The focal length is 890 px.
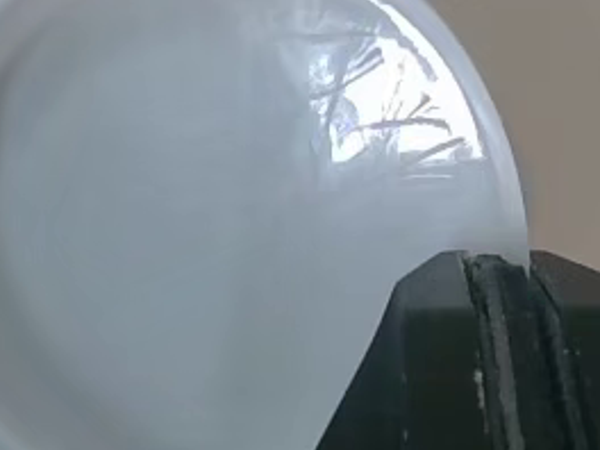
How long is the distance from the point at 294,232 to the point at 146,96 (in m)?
0.023

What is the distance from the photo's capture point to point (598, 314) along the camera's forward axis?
0.073 m

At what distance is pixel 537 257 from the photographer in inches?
3.38

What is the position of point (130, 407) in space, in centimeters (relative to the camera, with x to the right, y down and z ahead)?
(-1.9, 2.1, 10.8)

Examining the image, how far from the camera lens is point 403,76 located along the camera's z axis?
0.348ft

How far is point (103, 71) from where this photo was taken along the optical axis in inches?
4.18

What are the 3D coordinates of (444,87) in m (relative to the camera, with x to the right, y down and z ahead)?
(0.017, -0.016, 0.106)

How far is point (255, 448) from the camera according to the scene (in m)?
0.108

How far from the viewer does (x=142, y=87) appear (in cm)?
10.7

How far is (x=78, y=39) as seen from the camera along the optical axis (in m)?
0.105

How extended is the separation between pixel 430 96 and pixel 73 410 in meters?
0.054

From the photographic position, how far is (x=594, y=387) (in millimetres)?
65

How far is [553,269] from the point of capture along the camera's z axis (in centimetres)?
8.2

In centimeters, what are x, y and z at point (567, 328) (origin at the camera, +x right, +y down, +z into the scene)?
(2.2, 0.8, 7.1)
